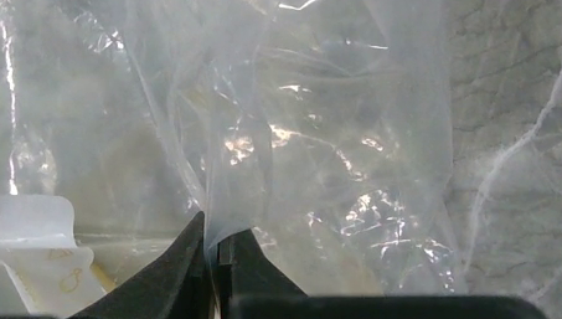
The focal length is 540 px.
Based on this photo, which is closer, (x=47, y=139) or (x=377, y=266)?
(x=377, y=266)

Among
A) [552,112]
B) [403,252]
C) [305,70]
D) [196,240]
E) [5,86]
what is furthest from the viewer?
[5,86]

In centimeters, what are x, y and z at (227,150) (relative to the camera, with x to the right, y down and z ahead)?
(-1.9, -0.3, 19.0)

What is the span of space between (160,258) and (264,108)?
0.266ft

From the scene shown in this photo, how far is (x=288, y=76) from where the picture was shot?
0.552ft

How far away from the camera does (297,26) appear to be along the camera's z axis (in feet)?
0.519

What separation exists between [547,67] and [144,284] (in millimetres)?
111

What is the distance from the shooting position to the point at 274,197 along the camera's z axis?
19.0 cm

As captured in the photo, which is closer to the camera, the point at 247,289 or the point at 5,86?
the point at 247,289

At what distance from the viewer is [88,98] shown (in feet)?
0.667

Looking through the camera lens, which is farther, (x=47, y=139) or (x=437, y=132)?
(x=47, y=139)

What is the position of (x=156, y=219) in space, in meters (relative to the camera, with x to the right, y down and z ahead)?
(-0.052, 0.025, 0.222)

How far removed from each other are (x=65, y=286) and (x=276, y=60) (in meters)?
0.166

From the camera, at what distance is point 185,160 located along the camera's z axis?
201 mm

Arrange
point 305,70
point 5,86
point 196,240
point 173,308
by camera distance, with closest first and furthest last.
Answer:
point 173,308, point 196,240, point 305,70, point 5,86

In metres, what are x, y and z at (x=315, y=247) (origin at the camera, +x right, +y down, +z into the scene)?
(0.012, 0.031, 0.194)

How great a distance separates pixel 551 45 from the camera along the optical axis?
136 millimetres

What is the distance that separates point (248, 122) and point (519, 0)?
0.287ft

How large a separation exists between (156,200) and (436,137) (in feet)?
0.374

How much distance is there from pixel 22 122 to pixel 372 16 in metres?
0.156

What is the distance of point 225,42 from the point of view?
0.171 metres

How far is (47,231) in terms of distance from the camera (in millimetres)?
250

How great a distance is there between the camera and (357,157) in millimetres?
173
